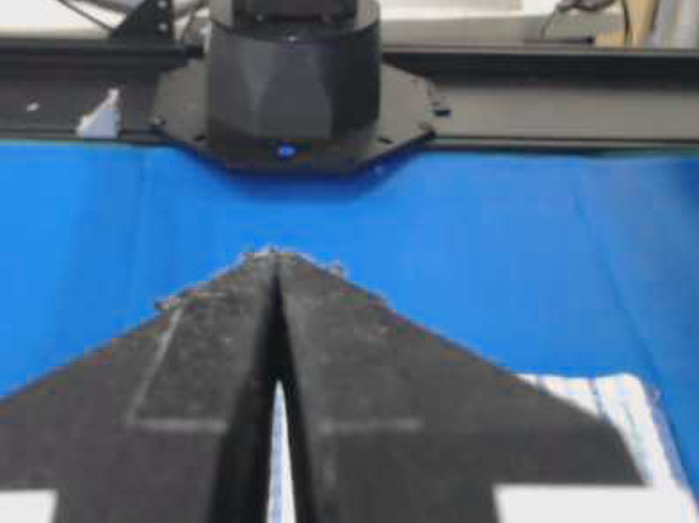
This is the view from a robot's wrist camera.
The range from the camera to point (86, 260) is 0.687 m.
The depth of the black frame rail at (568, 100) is 0.909 m.
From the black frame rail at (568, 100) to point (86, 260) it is 0.415 m.
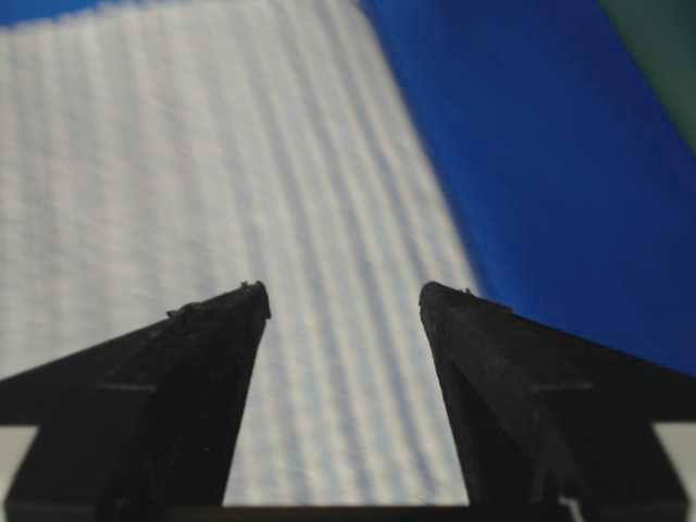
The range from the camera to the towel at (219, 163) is 0.412 m.
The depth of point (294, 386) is 0.347 m.
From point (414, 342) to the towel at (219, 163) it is 0.156 m.
